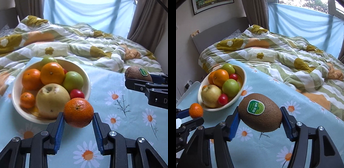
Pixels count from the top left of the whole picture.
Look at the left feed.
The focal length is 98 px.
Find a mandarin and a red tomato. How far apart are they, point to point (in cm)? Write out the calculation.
Mandarin: pixel (78, 113), depth: about 10.5 cm
Red tomato: pixel (77, 93), depth: about 20.0 cm
Gap in the image plane: about 1.8 cm
Depth gap = 20.0 - 10.5 = 9.5 cm
Total distance = sqrt(gap in the image plane^2 + depth gap^2) = sqrt(1.8^2 + 9.5^2) = 9.7 cm
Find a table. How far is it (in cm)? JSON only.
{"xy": [127, 119], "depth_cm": 22.3}
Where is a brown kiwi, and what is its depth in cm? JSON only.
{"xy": [135, 74], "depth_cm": 14.9}
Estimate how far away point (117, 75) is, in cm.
32.1
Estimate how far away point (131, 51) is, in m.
0.781
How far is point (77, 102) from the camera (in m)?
0.112
